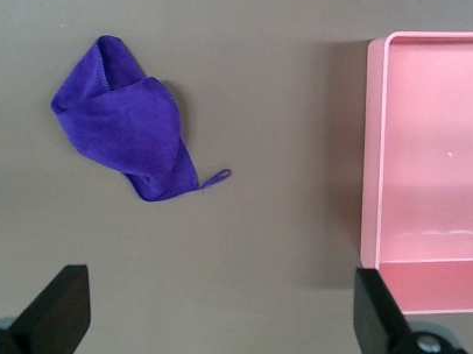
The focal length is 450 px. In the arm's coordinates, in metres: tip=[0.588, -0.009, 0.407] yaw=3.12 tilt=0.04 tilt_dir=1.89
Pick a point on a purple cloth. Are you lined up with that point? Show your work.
Purple cloth: pixel (118, 114)
Spot straight below the gripper: (240, 111)
Offset right in the image ≈ -0.144 m
Offset up in the image ≈ 0.004 m
Image right, in the arm's axes = (cos(yaw), sin(yaw)) = (cos(3.12), sin(3.12)) = (-1.000, 0.022)
Image up, in the arm's axes = (-sin(yaw), cos(yaw)) = (-0.022, -1.000)
Move = offset right * image right + offset up * image up = -0.144 * (-1.000, 0.022) + 0.004 * (-0.022, -1.000) = (0.144, -0.007) m
Target = tip + move = (0.588, -0.009) + (0.144, -0.007) = (0.732, -0.016) m
Distance to move = sqrt(0.144^2 + (-0.007)^2) = 0.144 m
Lined up (within 0.02 m)? 0.144 >= 0.02, so no
